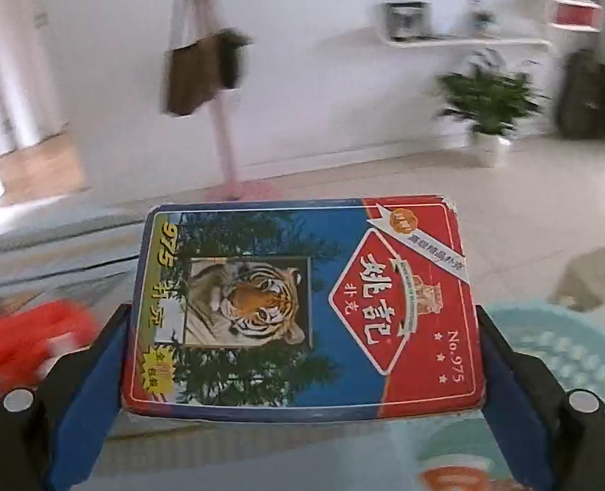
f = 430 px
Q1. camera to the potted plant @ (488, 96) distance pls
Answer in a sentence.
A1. From where the picture was taken, the potted plant @ (488, 96) is about 1.68 m away.

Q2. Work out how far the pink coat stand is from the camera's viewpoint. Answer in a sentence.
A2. From the viewpoint of this photo, the pink coat stand is 1.35 m away.

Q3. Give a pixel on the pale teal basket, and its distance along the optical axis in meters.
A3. (587, 341), 0.37 m

